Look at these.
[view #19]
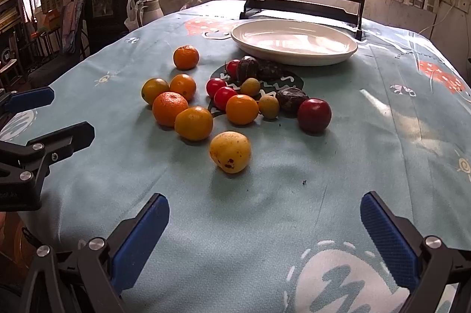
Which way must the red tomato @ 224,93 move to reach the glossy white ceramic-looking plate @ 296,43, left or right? right
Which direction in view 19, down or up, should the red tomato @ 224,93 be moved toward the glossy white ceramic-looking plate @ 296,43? up
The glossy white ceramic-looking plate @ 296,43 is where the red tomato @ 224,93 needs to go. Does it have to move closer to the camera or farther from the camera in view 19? farther
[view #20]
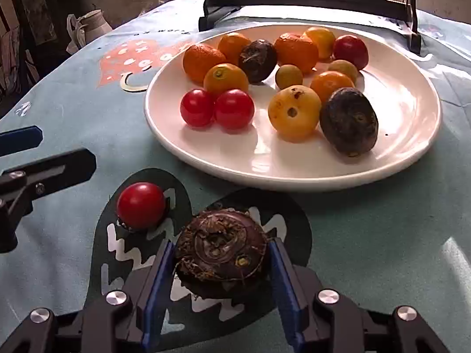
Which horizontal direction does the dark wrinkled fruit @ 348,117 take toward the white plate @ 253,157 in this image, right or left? left
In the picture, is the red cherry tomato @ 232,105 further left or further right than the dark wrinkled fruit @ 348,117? left
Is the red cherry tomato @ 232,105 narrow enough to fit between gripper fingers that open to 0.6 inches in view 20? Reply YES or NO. NO
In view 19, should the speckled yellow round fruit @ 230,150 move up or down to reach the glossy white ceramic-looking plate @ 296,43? up
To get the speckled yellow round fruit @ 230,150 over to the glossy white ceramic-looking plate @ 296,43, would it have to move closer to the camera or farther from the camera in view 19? farther
